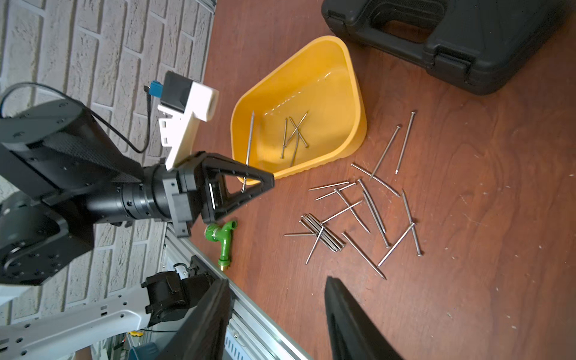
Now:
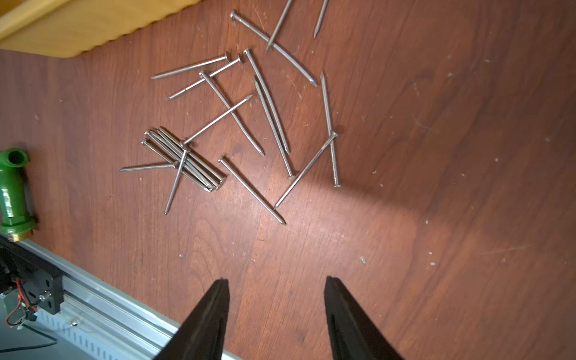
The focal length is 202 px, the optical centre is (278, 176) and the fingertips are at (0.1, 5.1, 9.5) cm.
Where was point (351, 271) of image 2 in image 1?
[442, 324]
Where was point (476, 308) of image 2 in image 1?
out of view
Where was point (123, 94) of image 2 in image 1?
[291, 196]
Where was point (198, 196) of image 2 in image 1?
[327, 254]
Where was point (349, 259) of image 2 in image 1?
[438, 313]
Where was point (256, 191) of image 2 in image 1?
[365, 254]
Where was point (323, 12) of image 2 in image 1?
[400, 162]
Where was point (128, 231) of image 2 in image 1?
[281, 273]
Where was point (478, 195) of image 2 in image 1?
[535, 272]
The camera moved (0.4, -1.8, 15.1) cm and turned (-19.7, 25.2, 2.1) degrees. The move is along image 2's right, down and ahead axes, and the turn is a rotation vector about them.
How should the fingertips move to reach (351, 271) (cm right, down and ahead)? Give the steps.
In image 1: (442, 324)
Lens distortion: small, but non-square pixels can throw off triangulation
Estimated depth ≈ 16.1 cm
Right of the camera ≈ 5.9 cm
Down from the camera ≈ 7.0 cm
From the fingertips = (right, down, depth) - fingertips = (5.9, 7.0, 16.1) - (0.1, 5.1, 9.5) = (5.8, 1.9, 6.6) cm
Between the fingers? no
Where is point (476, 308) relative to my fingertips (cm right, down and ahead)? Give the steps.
In image 1: out of view, so can't triangulate
Estimated depth ≈ 14.4 cm
Right of the camera ≈ 14.2 cm
Down from the camera ≈ 8.8 cm
From the fingertips = (right, down, depth) - fingertips = (14.2, 8.8, 14.4) - (0.1, 5.1, 9.5) = (14.1, 3.7, 4.9) cm
Between the fingers? no
